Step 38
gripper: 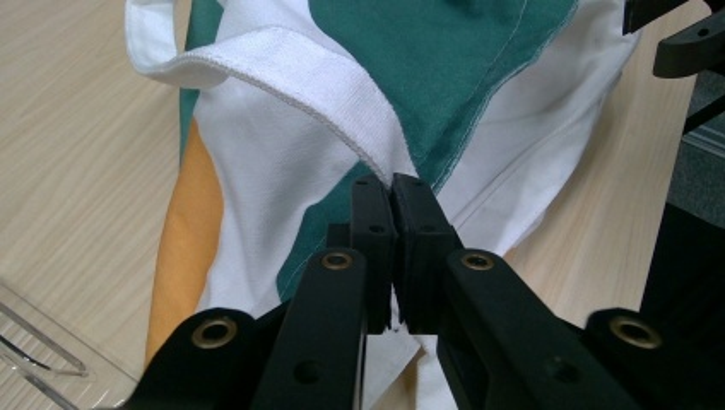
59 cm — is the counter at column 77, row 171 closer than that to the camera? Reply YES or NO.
YES
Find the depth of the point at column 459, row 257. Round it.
About 8 cm
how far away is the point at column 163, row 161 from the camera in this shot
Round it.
About 26 cm
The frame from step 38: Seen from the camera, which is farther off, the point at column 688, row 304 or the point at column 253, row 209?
The point at column 688, row 304
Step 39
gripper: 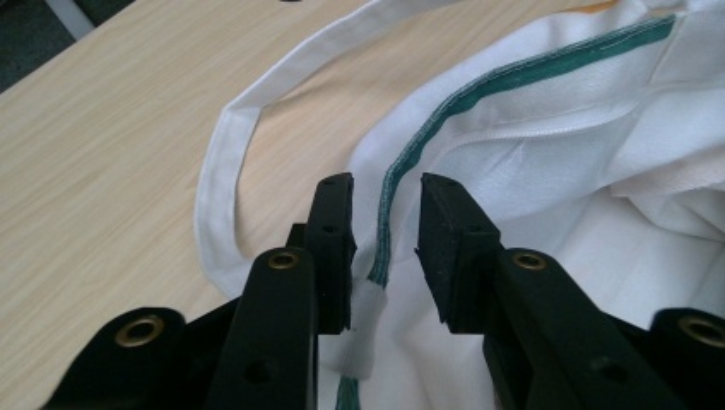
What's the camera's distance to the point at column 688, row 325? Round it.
About 6 cm
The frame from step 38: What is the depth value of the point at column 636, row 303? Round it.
About 22 cm
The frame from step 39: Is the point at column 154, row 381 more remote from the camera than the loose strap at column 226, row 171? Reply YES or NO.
NO
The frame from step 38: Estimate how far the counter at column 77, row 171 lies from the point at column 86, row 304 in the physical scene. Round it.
About 10 cm
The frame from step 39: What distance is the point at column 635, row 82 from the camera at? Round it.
About 14 cm
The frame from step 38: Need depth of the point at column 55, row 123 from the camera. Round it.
About 27 cm
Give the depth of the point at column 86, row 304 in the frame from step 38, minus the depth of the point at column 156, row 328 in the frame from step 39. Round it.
15 cm
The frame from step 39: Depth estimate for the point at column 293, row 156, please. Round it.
About 25 cm
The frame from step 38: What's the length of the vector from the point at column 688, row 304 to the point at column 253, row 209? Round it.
About 33 cm
